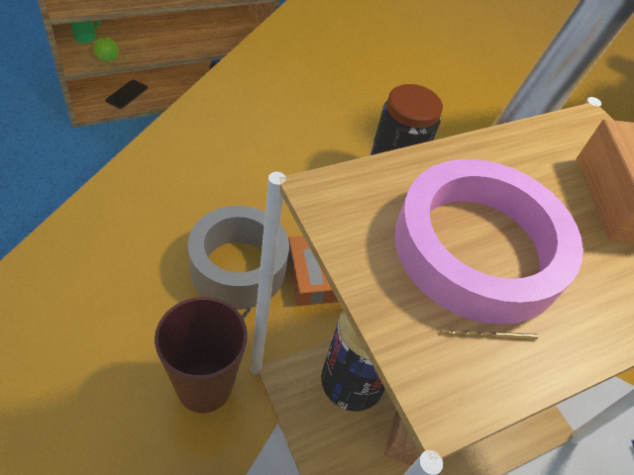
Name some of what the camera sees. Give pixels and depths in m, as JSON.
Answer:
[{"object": "cup", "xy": [201, 350], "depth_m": 0.567}]

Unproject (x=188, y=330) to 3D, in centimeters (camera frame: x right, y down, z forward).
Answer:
(-12.0, 8.7, 53.4)

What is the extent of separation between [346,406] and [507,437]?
168mm

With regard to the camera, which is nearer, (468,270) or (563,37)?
(468,270)

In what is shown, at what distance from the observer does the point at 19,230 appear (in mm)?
1647

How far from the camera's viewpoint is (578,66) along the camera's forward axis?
56.7 cm

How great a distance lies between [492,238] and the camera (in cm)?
35.7

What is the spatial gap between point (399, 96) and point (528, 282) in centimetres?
39.3

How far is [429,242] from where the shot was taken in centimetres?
31.7

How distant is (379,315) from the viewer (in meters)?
0.312

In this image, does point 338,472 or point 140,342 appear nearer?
point 338,472

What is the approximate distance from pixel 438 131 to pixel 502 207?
20.26 inches

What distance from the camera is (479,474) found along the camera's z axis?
54.8 centimetres

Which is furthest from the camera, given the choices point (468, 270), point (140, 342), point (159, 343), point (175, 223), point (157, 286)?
point (175, 223)

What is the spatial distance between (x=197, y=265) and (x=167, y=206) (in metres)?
0.137

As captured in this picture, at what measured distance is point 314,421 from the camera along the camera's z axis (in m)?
0.558

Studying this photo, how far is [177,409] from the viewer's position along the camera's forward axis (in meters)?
0.555

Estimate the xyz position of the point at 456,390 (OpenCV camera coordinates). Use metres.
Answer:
(0.071, 0.078, 0.291)
